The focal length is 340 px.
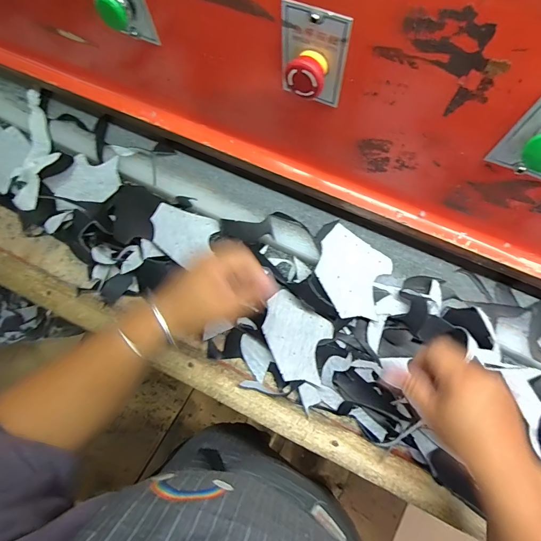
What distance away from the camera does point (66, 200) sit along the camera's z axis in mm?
528

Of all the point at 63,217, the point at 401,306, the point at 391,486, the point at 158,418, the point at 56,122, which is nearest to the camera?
the point at 391,486

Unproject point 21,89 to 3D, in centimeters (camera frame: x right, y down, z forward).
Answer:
(-42.0, -30.5, 57.2)

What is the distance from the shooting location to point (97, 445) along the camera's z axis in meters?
1.15

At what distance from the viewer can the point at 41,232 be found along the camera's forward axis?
0.53 metres

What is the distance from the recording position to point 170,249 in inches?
19.74

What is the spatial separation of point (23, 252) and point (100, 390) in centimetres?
32.4

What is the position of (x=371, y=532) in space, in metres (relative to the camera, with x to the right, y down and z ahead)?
(0.328, 0.853, 1.103)

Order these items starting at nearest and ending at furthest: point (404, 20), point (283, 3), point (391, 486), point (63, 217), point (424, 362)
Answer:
1. point (404, 20)
2. point (283, 3)
3. point (424, 362)
4. point (391, 486)
5. point (63, 217)

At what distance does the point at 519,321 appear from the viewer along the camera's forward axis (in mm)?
454

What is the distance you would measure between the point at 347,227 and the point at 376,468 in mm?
315

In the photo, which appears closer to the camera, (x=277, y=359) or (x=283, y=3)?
(x=283, y=3)

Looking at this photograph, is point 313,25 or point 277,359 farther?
point 277,359

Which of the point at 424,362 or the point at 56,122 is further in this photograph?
the point at 56,122

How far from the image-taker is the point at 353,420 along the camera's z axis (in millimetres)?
442

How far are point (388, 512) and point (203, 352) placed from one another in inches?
41.49

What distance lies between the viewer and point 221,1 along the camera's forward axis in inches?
12.16

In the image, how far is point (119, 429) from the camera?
3.898 feet

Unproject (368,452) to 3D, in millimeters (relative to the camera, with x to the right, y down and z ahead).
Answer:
(116, 216, 402)

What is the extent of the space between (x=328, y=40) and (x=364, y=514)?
1.31 m

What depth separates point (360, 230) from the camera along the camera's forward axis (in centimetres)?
50.5

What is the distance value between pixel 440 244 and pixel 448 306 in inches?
3.31

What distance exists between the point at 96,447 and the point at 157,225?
1000 millimetres
